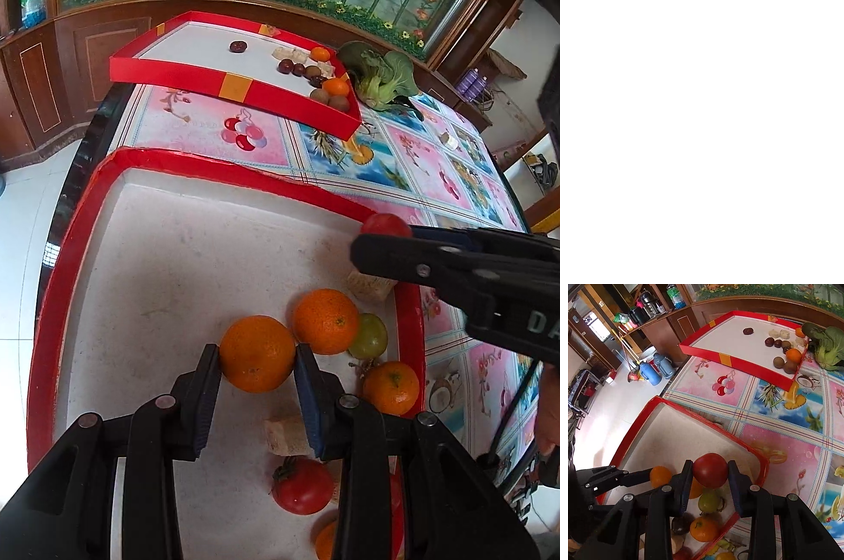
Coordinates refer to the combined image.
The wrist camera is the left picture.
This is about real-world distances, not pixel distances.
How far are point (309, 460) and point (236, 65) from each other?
1.218 feet

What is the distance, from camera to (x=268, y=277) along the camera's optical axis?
0.154 meters

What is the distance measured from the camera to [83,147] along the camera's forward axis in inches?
5.75

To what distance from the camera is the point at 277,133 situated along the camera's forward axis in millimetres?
217

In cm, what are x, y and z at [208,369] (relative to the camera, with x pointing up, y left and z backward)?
(-3.4, 2.7, -9.4)

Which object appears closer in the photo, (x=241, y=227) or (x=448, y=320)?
(x=241, y=227)

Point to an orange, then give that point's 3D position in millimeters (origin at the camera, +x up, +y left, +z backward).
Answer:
(256, 352), at (-30, 9, -105)

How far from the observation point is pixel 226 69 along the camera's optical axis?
228 mm

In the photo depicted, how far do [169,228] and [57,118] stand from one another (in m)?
1.352

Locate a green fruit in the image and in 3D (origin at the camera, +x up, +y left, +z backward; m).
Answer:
(368,343), at (-0.035, -0.051, -0.142)

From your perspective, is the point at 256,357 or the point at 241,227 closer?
the point at 256,357

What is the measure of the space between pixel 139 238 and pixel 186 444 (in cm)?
11.3

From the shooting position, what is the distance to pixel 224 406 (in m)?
0.120

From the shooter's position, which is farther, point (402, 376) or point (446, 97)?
point (446, 97)

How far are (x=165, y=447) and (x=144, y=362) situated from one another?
0.212 ft

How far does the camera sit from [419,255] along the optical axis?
0.301 feet

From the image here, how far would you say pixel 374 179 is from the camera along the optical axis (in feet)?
0.778

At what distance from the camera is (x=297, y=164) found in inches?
8.23

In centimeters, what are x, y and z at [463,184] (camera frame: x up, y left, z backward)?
(14.9, -29.4, -32.8)

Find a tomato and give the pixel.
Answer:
[386,223]
